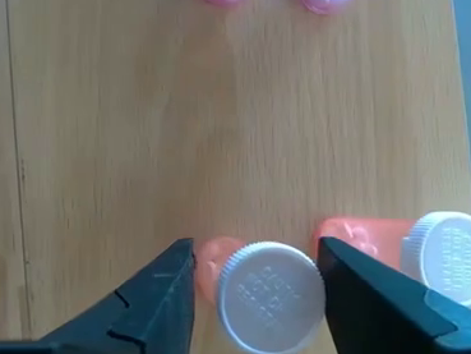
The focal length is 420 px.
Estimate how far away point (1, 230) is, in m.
0.27
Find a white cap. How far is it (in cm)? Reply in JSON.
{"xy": [271, 298], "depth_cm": 9.6}
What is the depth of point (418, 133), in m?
0.19
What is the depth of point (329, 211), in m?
0.17
